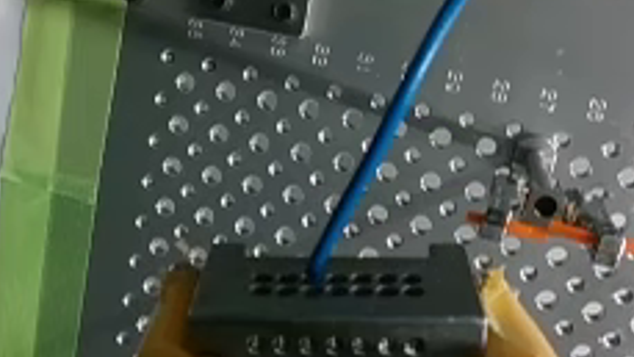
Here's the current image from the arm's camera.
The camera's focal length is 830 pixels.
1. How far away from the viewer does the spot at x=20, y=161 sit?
Roughly 40.9 cm from the viewpoint.
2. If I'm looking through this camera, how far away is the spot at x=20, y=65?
Somewhere near 40.2 cm.
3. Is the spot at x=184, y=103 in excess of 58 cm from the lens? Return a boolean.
false
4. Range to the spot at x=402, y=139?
36.7 cm from the camera.
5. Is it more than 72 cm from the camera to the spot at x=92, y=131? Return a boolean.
false
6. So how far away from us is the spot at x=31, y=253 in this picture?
Roughly 41.4 cm.
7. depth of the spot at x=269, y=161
Roughly 38.1 cm.
